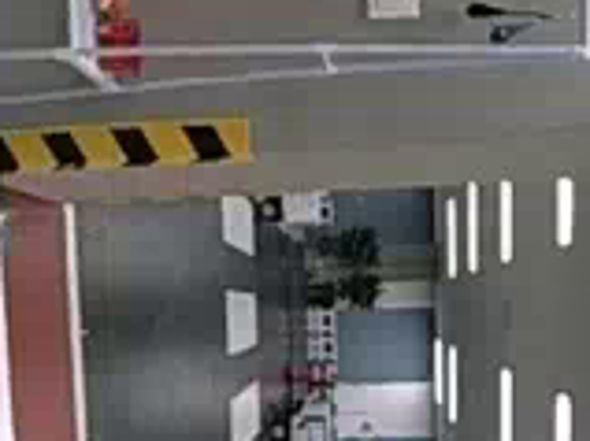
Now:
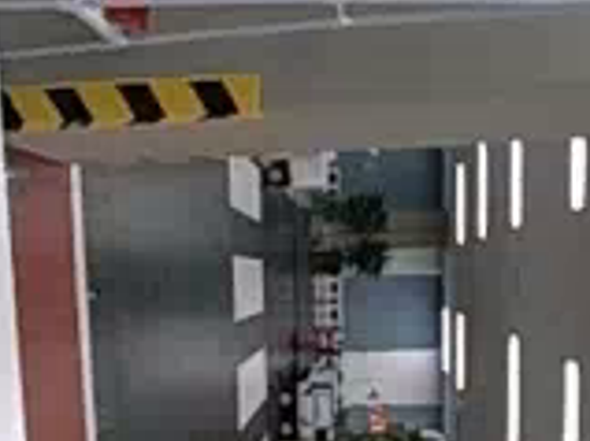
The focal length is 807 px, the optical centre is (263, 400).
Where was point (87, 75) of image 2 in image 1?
[81, 120]
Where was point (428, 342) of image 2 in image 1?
[421, 375]
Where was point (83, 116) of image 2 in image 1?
[77, 159]
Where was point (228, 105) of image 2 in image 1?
[219, 149]
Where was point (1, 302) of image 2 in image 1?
out of view
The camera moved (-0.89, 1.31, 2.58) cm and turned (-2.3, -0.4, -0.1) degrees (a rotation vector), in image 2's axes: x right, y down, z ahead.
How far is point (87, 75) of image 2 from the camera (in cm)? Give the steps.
Same point in image 1: (81, 120)
Lens distortion: small
Without the rotation = (81, 120) rotated by (2.3, 0.4, 0.1) degrees = (85, 83)
Parallax in y = 83 - 75 = 8 px, too small to triangulate
Depth by eye: about 200.2 cm
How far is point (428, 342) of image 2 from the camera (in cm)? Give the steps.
Same point in image 1: (421, 375)
Lens distortion: small
Without the rotation = (421, 375) rotated by (2.3, 0.4, 0.1) degrees = (427, 343)
Parallax in x = 427 - 428 = -1 px, too small to triangulate
Depth by eye: about 1105.0 cm
